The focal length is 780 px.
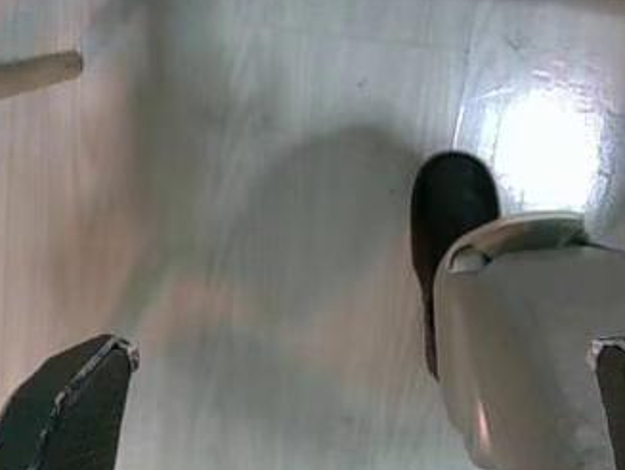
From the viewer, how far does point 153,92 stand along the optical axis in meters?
0.643

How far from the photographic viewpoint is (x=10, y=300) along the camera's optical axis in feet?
2.227

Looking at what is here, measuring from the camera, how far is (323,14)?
621 mm

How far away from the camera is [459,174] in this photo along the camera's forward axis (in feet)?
1.980

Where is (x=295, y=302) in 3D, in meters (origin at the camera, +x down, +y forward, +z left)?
(0.058, 0.658, 0.015)

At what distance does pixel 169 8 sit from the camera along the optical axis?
2.077 ft

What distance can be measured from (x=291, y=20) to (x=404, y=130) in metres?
0.125

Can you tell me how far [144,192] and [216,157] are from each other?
68 millimetres

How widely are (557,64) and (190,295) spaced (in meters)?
0.352

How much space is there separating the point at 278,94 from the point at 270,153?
48mm

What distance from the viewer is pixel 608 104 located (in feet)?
1.978

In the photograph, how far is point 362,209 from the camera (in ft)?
2.104

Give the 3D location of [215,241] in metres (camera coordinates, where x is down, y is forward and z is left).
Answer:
(0.006, 0.658, 0.082)

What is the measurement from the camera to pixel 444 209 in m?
0.593

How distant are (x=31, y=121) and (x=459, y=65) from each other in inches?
14.03

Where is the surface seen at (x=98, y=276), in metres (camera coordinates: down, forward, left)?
(0.036, 0.671, 0.184)

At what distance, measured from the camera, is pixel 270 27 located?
627 mm

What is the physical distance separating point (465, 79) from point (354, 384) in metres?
0.268
